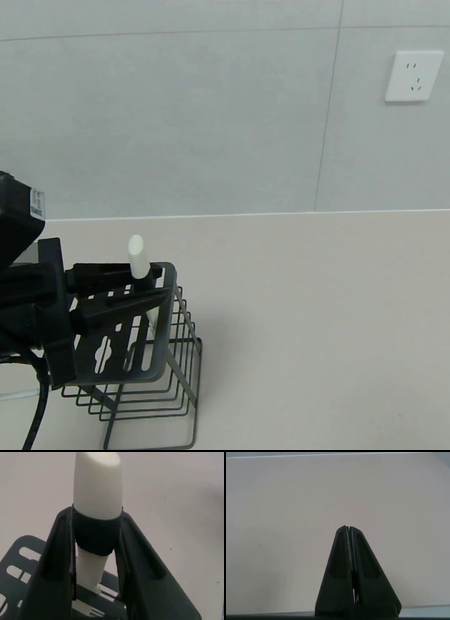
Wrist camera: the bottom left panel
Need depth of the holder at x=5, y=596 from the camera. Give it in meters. I'd say 0.145 m.
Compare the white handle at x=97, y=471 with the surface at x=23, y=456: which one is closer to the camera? Closer: the white handle at x=97, y=471
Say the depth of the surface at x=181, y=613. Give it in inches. I'd say 2.6 in.
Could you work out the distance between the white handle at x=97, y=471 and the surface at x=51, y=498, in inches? 17.6 in
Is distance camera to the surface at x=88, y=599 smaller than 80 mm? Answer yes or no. No
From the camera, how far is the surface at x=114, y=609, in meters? Around 0.160 m.
